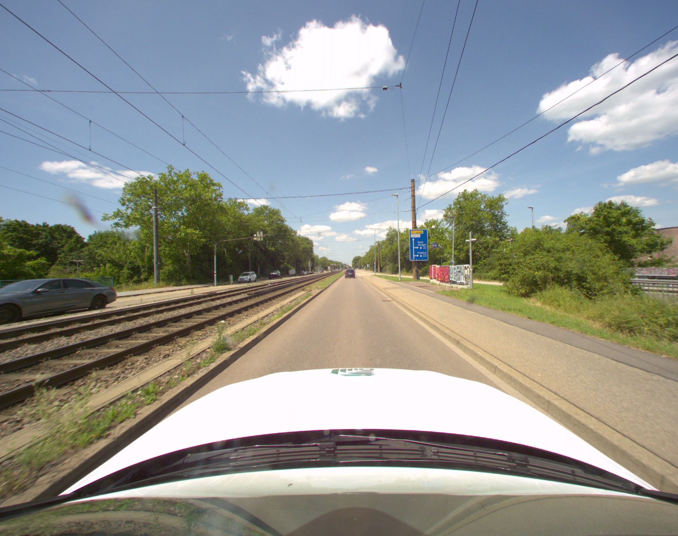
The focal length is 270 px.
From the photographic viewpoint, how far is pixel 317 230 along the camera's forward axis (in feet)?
98.7

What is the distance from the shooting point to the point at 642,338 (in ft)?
13.2

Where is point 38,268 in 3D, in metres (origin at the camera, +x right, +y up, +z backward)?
(-22.80, -0.05, -21.13)

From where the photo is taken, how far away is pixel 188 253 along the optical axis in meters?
36.4

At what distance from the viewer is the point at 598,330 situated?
4614mm

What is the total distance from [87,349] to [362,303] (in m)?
8.46

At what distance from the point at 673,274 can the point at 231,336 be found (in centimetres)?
3031

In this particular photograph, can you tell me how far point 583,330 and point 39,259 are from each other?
32.6 metres

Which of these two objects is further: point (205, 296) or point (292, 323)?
point (205, 296)

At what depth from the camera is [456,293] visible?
11.4 meters

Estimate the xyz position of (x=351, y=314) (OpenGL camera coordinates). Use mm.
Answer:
(413, -1526, -8710)

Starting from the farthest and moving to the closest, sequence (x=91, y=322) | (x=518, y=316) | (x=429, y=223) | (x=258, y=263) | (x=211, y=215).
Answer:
(x=258, y=263) > (x=429, y=223) > (x=211, y=215) > (x=91, y=322) > (x=518, y=316)

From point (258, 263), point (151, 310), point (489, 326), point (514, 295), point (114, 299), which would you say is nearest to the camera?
point (489, 326)

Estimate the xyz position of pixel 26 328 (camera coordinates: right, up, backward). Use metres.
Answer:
(-8.56, -1.62, -7.63)

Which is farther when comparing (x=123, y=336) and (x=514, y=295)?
(x=514, y=295)

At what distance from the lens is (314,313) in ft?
30.1

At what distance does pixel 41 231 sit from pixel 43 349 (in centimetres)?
7762

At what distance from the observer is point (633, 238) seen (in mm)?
20659

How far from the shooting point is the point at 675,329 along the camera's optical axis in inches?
150

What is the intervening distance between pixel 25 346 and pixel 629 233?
35.0 m

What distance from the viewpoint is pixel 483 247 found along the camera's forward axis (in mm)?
38574

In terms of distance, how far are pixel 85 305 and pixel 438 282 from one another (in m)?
19.8

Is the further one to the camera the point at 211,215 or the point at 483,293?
the point at 211,215
